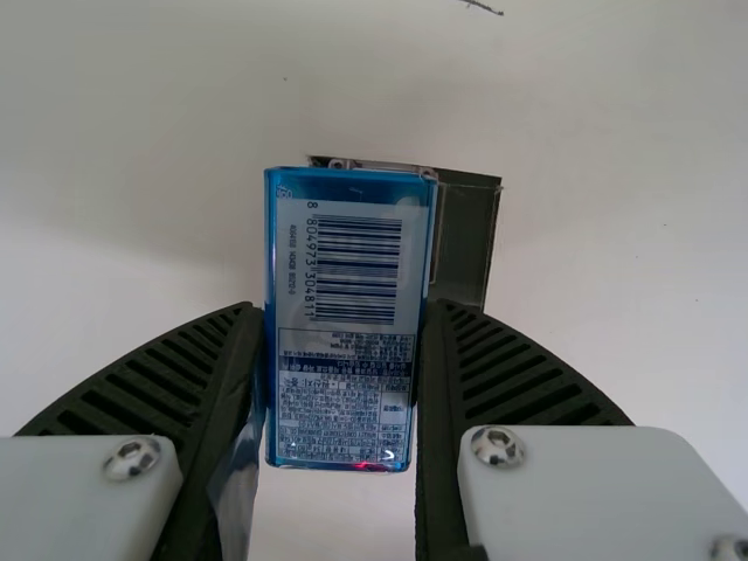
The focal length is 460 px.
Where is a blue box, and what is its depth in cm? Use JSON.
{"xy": [350, 323], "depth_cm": 11.3}
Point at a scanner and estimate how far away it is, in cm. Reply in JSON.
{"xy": [465, 240], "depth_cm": 16.7}
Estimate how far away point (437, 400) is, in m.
0.09
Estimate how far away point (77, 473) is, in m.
0.06
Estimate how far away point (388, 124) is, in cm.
15.6
